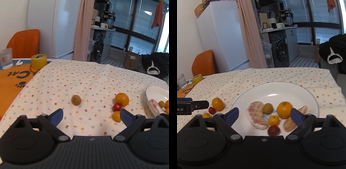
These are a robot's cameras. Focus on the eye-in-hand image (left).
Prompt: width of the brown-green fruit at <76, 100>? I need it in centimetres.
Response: roughly 2.8 cm

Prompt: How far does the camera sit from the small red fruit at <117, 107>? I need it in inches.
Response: It's 9.9 in away.

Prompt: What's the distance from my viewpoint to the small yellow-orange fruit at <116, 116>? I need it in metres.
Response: About 0.232 m from the camera.

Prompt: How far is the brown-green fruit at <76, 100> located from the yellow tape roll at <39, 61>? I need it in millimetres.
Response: About 271 mm apart.

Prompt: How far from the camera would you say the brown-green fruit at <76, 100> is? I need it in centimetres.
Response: It's roughly 25.2 cm from the lens.

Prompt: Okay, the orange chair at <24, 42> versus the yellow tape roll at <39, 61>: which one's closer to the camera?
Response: Going with the yellow tape roll.

